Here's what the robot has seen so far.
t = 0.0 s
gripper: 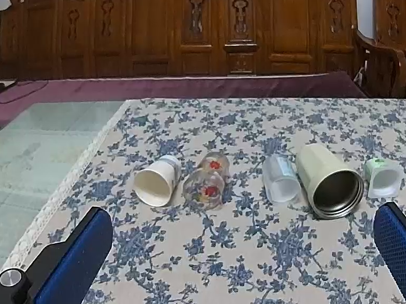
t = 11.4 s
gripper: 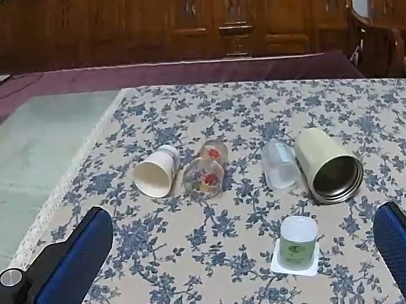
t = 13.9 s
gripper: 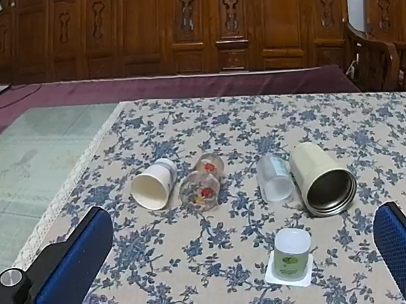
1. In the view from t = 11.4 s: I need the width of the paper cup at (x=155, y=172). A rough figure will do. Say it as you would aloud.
Seven centimetres.
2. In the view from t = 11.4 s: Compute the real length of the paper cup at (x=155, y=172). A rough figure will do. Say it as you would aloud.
Ten centimetres.
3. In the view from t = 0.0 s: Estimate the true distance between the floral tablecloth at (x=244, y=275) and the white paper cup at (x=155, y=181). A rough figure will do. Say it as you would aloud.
Twenty-two centimetres.
